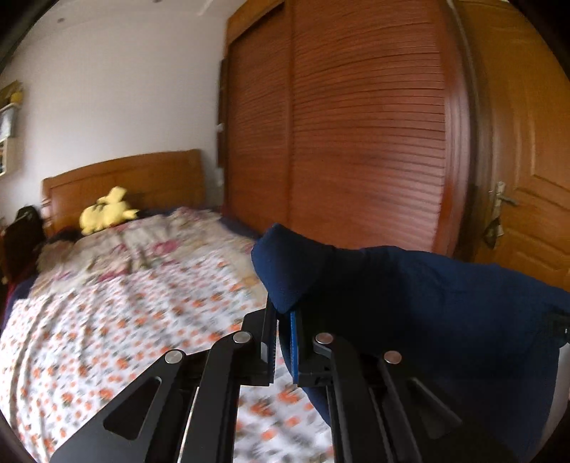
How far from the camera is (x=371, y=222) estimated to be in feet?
2.24

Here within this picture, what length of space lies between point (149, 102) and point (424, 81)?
190.9 centimetres

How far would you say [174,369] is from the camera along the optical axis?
0.07 m

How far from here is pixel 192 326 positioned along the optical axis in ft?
1.83

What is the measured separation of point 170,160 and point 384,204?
1655mm

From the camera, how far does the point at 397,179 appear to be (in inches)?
22.45

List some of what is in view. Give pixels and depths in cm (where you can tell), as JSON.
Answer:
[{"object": "yellow plush toy", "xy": [106, 214], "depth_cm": 115.4}, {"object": "wooden door", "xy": [527, 195]}, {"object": "wooden headboard", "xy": [125, 185], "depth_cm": 134.4}, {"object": "bed", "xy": [106, 320], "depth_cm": 51.6}, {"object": "slatted wooden wardrobe", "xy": [356, 142], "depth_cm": 65.2}]

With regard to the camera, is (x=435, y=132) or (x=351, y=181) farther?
(x=351, y=181)

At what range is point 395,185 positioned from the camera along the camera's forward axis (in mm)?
580

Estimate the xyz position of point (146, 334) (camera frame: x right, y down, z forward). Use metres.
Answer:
(-0.393, 0.273, 0.499)

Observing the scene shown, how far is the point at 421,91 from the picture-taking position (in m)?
0.41

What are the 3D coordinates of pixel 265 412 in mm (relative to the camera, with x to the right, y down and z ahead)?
(-35, 340, 333)

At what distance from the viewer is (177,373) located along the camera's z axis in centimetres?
6.4

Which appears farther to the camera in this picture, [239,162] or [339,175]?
[239,162]

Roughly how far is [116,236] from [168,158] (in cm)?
79.9

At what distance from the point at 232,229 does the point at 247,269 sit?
55.6 centimetres

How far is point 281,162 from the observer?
3.288ft

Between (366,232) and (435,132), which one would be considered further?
(366,232)
